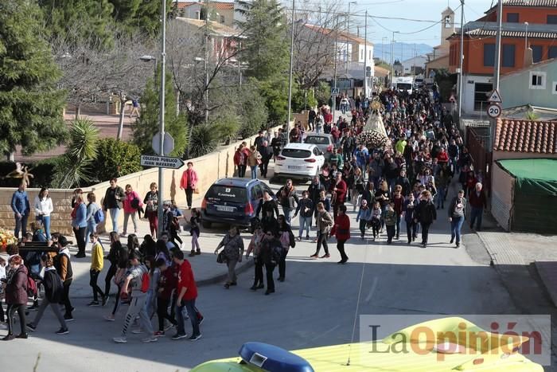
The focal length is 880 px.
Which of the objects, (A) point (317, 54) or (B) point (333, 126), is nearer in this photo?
(B) point (333, 126)

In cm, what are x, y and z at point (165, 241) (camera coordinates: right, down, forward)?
(-212, 105, 1655)

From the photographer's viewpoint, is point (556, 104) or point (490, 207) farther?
point (556, 104)

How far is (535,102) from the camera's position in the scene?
4884 centimetres

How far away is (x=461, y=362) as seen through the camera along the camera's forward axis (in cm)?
683

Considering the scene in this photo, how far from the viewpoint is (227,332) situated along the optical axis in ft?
47.3

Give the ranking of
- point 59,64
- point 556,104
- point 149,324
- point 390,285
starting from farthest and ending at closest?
point 556,104, point 59,64, point 390,285, point 149,324

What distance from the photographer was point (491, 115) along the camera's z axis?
29078 millimetres

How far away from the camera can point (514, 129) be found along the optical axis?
30.2 meters

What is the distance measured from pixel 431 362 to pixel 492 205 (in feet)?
73.6

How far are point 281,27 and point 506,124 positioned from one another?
25.1 m

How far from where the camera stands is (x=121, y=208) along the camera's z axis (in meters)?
22.2

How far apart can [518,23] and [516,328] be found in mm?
60669

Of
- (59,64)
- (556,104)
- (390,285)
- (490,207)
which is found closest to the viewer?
(390,285)

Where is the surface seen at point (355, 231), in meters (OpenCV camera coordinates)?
(2.20, 1.30, 25.16)

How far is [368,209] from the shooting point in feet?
77.7

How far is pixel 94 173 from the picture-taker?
90.7ft

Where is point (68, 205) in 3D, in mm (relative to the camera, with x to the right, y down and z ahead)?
(-5118, 484, 21375)

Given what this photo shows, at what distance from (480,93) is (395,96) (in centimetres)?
805

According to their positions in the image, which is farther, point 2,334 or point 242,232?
point 242,232

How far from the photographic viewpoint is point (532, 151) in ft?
96.8

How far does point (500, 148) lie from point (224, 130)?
40.0ft

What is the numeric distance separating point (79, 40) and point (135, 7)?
960 cm
